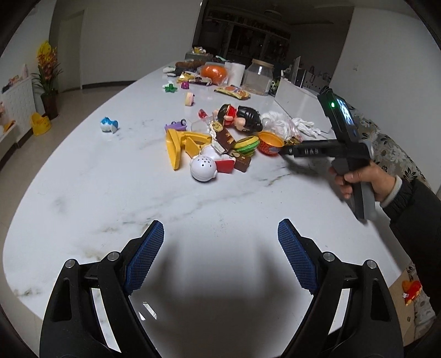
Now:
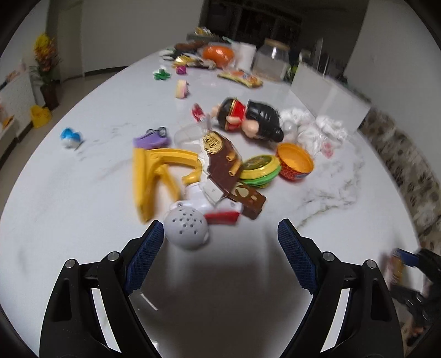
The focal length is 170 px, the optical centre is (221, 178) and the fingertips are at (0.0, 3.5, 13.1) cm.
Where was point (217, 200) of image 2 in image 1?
[221, 152]
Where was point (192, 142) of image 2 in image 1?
[201, 131]
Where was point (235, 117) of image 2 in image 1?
[230, 116]
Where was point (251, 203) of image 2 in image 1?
[241, 160]
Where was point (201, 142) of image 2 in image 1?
[208, 128]
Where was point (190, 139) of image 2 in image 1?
[200, 130]
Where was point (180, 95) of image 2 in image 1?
[189, 103]
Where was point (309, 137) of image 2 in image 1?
[279, 124]
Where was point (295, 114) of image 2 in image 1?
[272, 114]
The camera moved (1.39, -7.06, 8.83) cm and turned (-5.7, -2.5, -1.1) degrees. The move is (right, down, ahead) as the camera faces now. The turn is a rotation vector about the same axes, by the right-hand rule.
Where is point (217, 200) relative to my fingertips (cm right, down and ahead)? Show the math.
Same point in image 1: (221, 152)
Lens distortion: small
Corrected for the turn = (221, 152) rotated by (5.7, 2.5, 1.1) degrees = (229, 134)
Disparity in y = 134 − 200 = -66 px
Pixels from centre = 134 − 178 = -44 px
Depth = (focal length × move down − pixels from centre × move ahead) / disparity = (170 × (-7.06) − (-44) × 8.83) / (-66) = (-1200.2 − (-388.52)) / (-66) = -811.68 / (-66) = 12.3 cm
Right of the camera = (x − centre x) × depth / focal length = (217 − 221) × 12.3 / 170 = -0.3 cm
Down from the camera = (y − centre y) × depth / focal length = (200 − 178) × 12.3 / 170 = 1.6 cm
From the fingertips = (right, down, depth) − fingertips = (-0.3, 1.6, 12.3) − (0.0, 3.5, 13.1) = (-0.3, -1.9, -0.8) cm
Between the fingers? no
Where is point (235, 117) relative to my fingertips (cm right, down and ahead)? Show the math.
Same point in image 1: (230, 116)
Lens distortion: too large to triangulate
Estimated depth ≈ 20.3 cm
Right of the camera ≈ 1.8 cm
Down from the camera ≈ -7.7 cm
From the fingertips = (right, down, depth) − fingertips = (1.8, -7.7, 20.3) − (0.0, 3.5, 13.1) = (1.8, -11.2, 7.2) cm
Between the fingers? no
